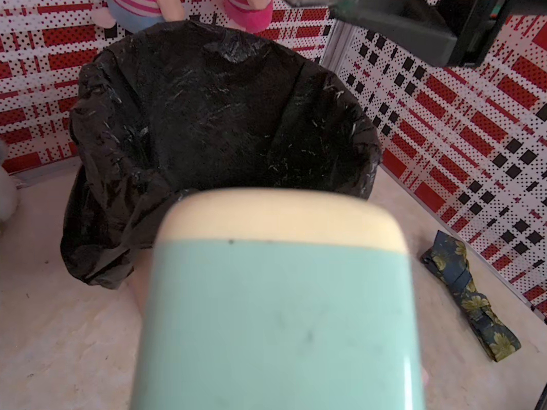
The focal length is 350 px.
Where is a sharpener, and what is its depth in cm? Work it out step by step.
Pixel: (277, 362)
Endpoints: (135, 370), (420, 370)
Apparent span = 420 - 135 = 285 px
True span ≈ 4.9 cm
Distance = focal length × true span / apparent span = 350 × 4.9 / 285 = 6.0 cm
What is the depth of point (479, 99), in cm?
65.4
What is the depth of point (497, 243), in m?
0.728
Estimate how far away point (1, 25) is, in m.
0.415
